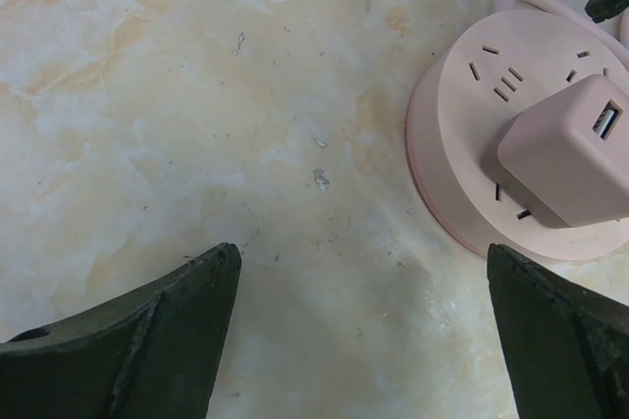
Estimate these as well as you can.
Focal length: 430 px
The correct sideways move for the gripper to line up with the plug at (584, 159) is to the right.
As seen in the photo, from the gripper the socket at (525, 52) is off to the right.
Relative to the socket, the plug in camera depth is closer.
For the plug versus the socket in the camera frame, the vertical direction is down.
